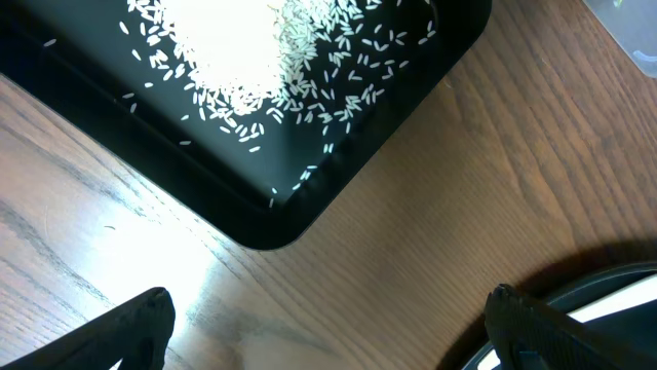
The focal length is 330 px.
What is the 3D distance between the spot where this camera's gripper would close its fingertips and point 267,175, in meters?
0.126

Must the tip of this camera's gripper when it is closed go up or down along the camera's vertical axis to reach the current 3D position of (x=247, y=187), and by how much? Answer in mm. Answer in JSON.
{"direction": "up", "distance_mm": 32}

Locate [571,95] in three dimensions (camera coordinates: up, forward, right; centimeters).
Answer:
(6.3, 22.9, 16.7)

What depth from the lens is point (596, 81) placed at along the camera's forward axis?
0.229 metres

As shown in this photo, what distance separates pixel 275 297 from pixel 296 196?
3.03 inches

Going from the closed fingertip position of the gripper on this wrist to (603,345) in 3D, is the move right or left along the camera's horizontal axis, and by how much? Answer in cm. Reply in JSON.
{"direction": "right", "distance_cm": 5.0}

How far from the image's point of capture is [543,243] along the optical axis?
25.6cm

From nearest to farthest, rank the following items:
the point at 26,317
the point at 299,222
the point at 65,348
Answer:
the point at 65,348
the point at 299,222
the point at 26,317

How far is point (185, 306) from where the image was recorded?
0.225 meters

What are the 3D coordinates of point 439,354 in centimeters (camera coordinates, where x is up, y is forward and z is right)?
(-13.6, 26.7, 8.8)

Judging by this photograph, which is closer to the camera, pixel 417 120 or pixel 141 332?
pixel 141 332

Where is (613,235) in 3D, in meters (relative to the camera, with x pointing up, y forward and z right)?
(-0.040, 0.264, 0.226)

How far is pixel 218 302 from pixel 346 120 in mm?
150

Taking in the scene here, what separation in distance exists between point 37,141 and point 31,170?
18 millimetres

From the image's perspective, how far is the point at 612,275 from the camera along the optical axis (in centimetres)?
26.1

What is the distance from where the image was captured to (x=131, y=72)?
0.598 feet

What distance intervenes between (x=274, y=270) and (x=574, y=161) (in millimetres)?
230

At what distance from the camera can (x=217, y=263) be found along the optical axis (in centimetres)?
22.1

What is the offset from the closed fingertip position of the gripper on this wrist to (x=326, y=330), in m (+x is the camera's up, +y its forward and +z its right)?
(-0.073, 0.151, -0.002)

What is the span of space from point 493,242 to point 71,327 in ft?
0.978

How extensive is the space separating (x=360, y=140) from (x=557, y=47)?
0.149 metres

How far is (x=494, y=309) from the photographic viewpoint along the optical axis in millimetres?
92

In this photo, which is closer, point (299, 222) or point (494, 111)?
point (299, 222)

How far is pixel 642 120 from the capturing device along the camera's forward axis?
9.54 inches

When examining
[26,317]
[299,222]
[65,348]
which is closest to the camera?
[65,348]

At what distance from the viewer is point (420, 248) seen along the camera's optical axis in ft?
0.790
